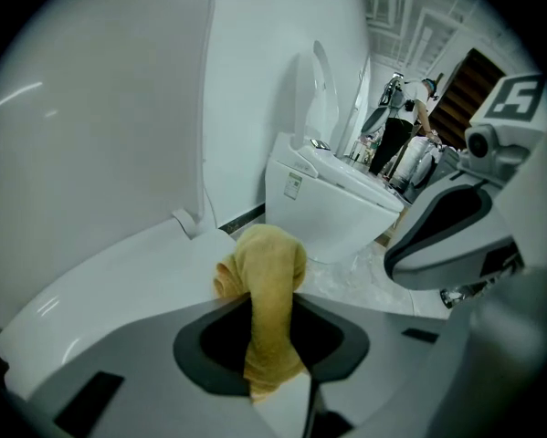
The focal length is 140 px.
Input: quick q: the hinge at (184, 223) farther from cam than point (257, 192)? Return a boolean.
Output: False
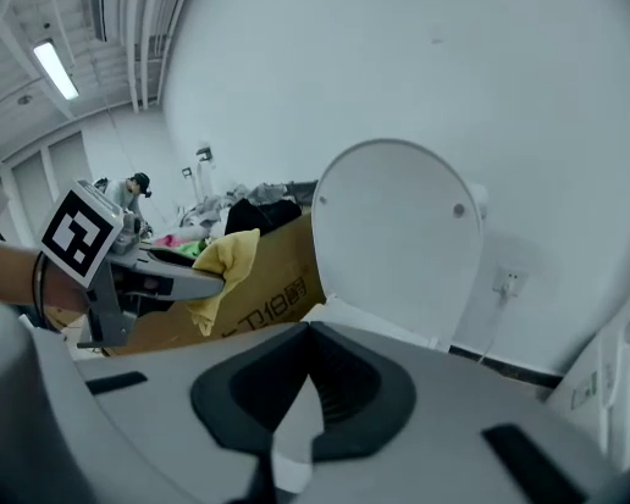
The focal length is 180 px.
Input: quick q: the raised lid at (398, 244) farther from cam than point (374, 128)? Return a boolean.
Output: False
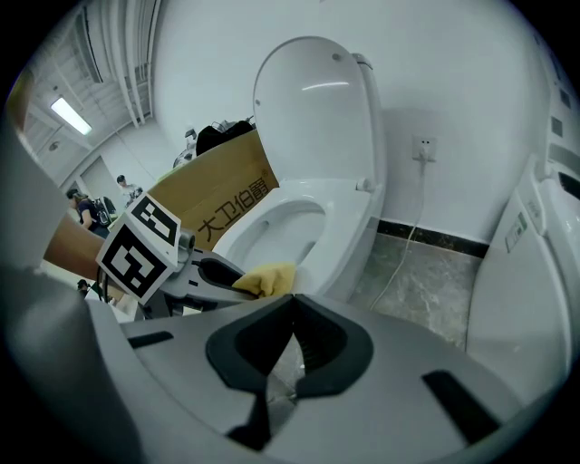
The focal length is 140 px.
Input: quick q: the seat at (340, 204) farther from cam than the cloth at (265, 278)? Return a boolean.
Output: True
